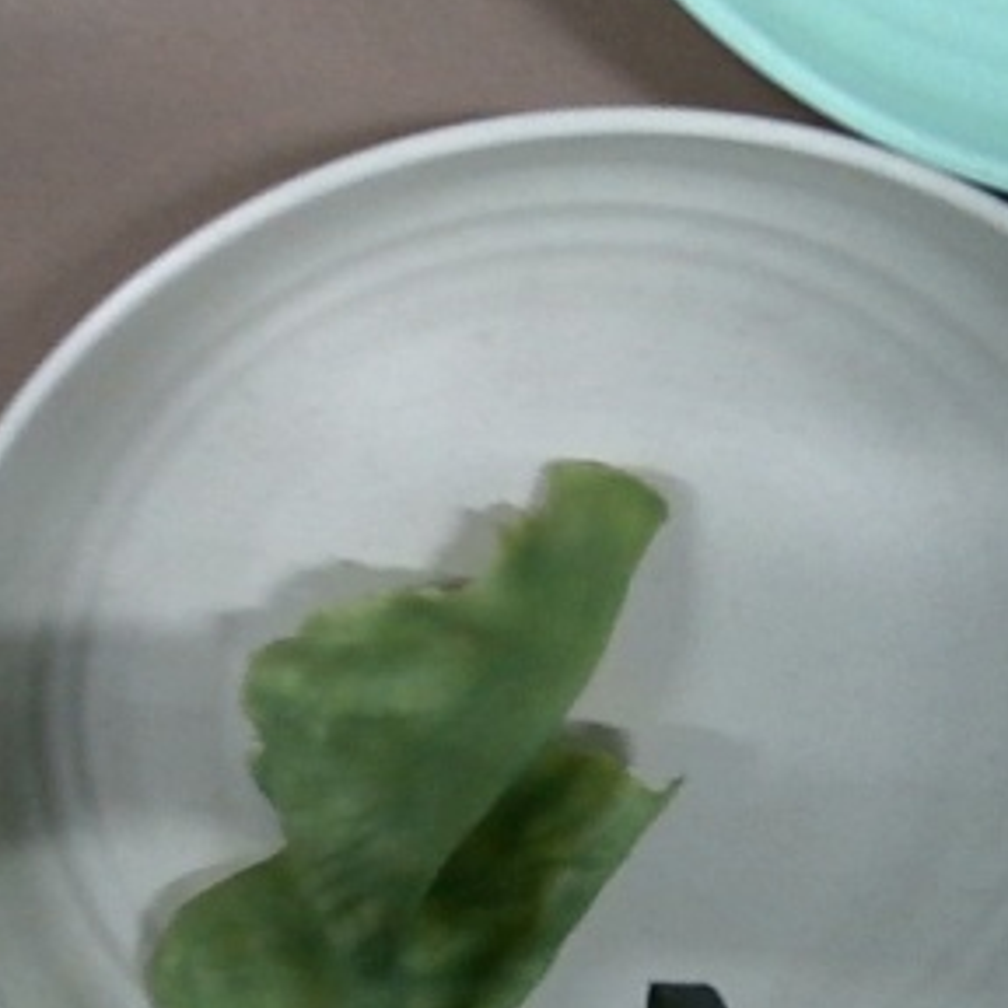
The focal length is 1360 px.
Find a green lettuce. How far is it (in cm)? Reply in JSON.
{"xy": [334, 981], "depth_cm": 19.0}
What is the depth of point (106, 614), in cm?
20.8
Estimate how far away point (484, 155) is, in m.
0.164
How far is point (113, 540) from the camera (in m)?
0.202
